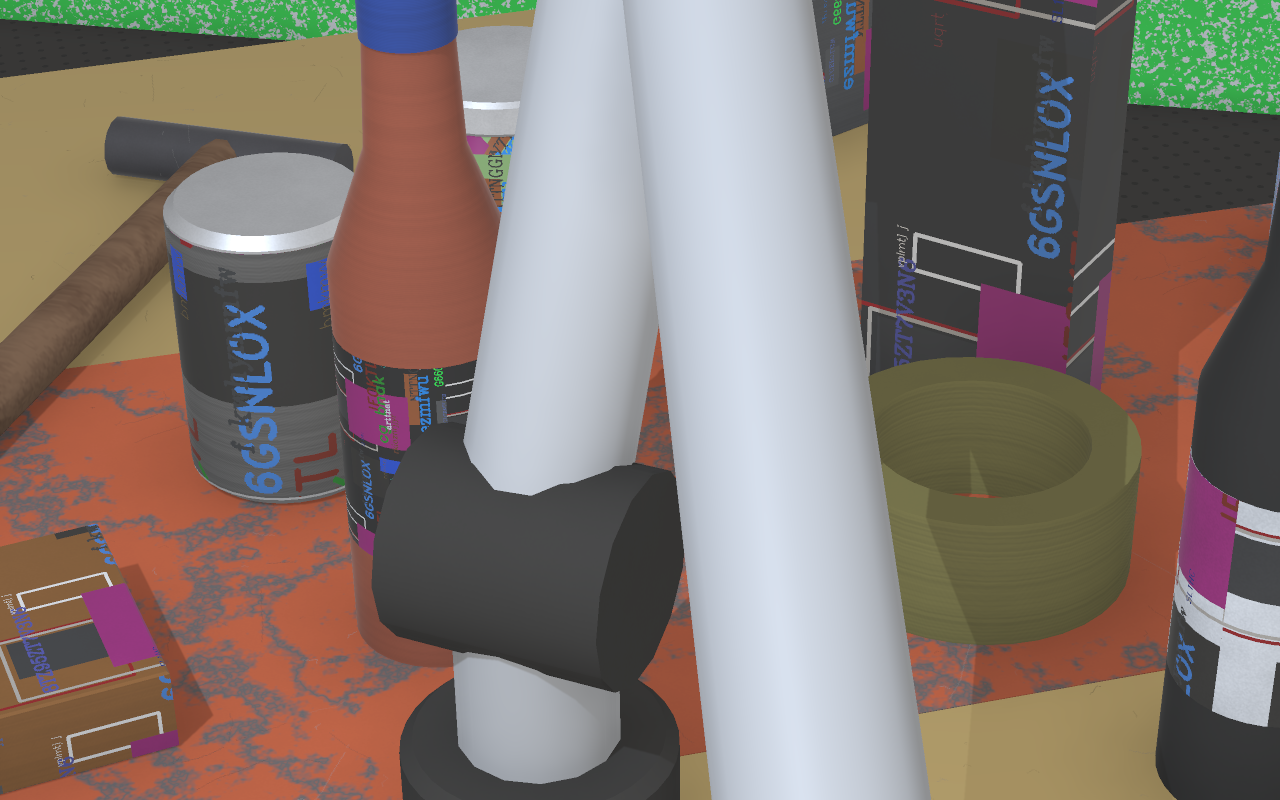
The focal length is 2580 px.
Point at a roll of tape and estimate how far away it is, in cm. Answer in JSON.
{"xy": [1005, 542], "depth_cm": 84.2}
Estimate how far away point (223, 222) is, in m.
0.89
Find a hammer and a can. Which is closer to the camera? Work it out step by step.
Hammer: at (126, 248), depth ≈ 106.3 cm
Can: at (259, 322), depth ≈ 89.8 cm
Depths: 89.8 < 106.3
Closer: can
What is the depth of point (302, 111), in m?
1.23
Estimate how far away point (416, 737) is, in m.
0.77
